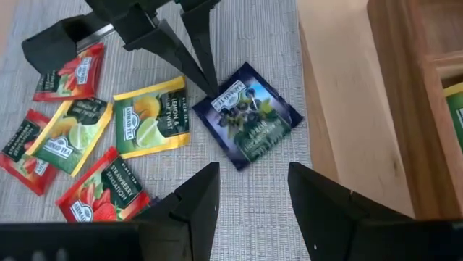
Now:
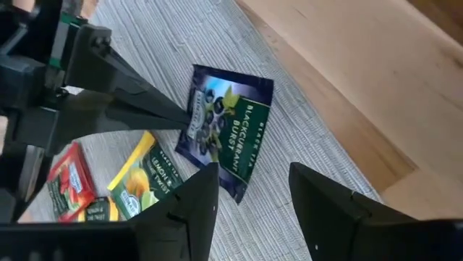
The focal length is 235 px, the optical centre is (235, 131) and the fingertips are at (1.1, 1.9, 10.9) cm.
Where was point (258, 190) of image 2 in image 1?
[260, 171]
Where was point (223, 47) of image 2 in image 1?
[274, 61]
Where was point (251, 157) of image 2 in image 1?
[262, 149]
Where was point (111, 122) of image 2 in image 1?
[173, 56]
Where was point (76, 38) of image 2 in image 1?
out of view
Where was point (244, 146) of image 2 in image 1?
[261, 140]
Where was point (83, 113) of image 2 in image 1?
[166, 38]
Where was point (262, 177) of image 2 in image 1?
[266, 164]
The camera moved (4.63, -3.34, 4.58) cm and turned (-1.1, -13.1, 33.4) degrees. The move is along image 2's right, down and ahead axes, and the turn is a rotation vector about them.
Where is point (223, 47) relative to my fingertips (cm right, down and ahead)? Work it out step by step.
Match in image 1: (274, 61)
Lens distortion: small
With the camera's turn undone = (274, 61) rotated by (1.1, 13.1, -33.4) degrees = (279, 27)
Disparity in x = 279 - 223 = 56 px
Pixels from centre = 279 - 235 = 44 px
Depth = (focal length * move right - pixels from centre * move ahead) / disparity = (235 * 4.63 - 44 * 4.58) / 56 = (1088.05 - 201.52) / 56 = 886.53 / 56 = 15.8 cm
Right of the camera = (x - centre x) * depth / focal length = (223 - 235) * 15.8 / 235 = -0.8 cm
Down from the camera = (y - centre y) * depth / focal length = (47 - 131) * 15.8 / 235 = -5.6 cm
Offset = (right, down, depth) - fingertips = (-0.8, -5.6, 15.8) - (1.1, 1.9, 10.9) = (-1.9, -7.5, 4.9) cm
Between the fingers? no
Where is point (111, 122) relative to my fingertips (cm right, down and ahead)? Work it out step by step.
Match in image 1: (173, 56)
Lens distortion: small
With the camera's turn undone = (173, 56) rotated by (1.1, 13.1, -33.4) degrees = (195, 85)
Disparity in x = 195 - 111 = 84 px
Pixels from centre = 195 - 235 = -40 px
Depth = (focal length * move right - pixels from centre * move ahead) / disparity = (235 * 4.63 - (-40) * 4.58) / 84 = (1088.05 - (-183.2)) / 84 = 1271.25 / 84 = 15.1 cm
Right of the camera = (x - centre x) * depth / focal length = (111 - 235) * 15.1 / 235 = -8.0 cm
Down from the camera = (y - centre y) * depth / focal length = (122 - 131) * 15.1 / 235 = -0.6 cm
Offset = (right, down, depth) - fingertips = (-8.0, -0.6, 15.1) - (1.1, 1.9, 10.9) = (-9.1, -2.5, 4.2) cm
Between the fingers? no
